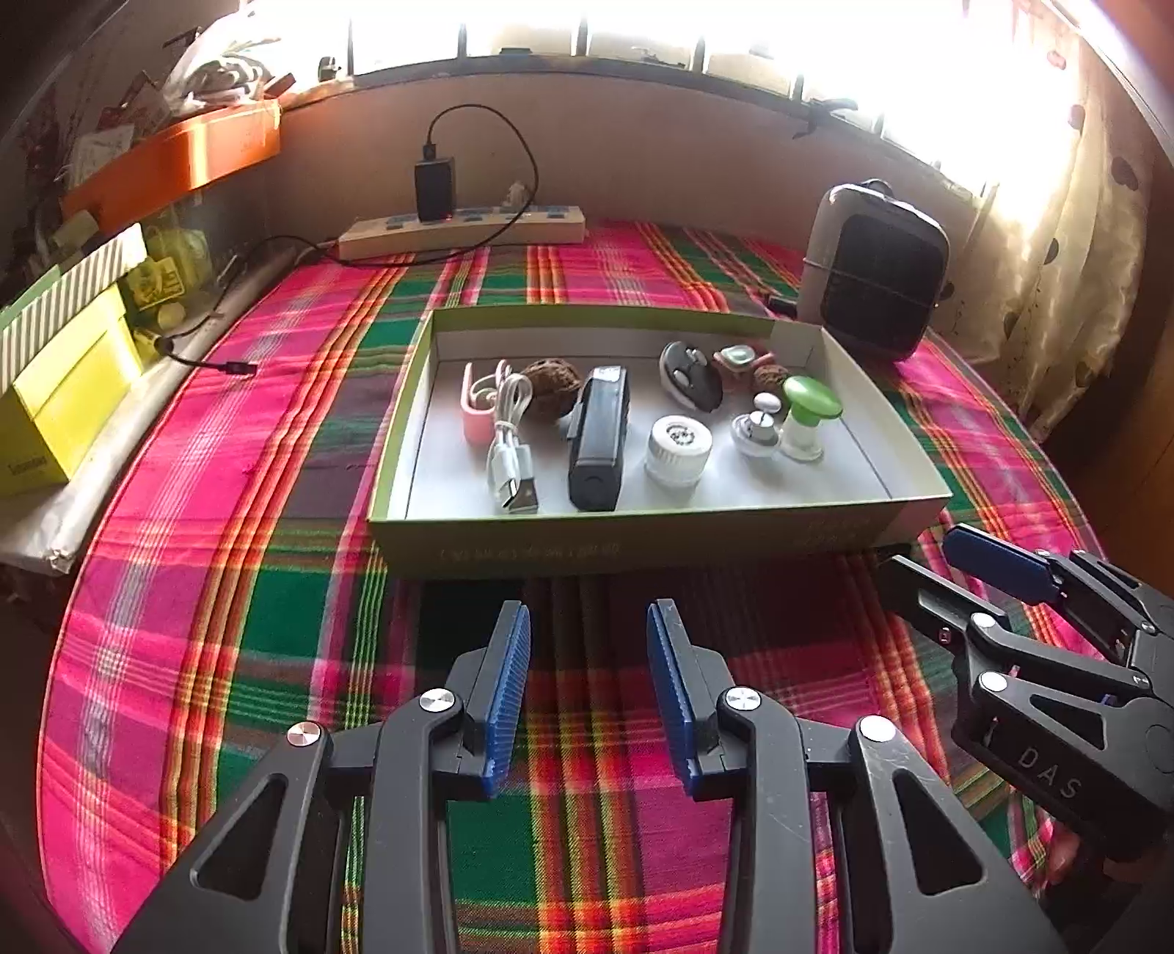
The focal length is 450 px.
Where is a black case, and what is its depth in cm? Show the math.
Location: (599, 441)
Endpoints: (573, 435), (624, 440)
Size in pixels = sqrt((624 - 573)^2 + (440 - 435)^2) = 51 px
True size ≈ 2.1 cm
Depth = focal length * true size / size in pixels = 450 * 2.1 / 51 = 18.5 cm
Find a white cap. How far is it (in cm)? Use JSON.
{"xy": [679, 448], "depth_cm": 18.5}
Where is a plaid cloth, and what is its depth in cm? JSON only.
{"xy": [221, 514], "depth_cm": 16.6}
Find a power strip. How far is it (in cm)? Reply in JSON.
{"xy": [463, 232], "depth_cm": 38.1}
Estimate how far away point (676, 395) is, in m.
0.218
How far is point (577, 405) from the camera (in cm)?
21.4
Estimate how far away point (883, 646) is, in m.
0.152
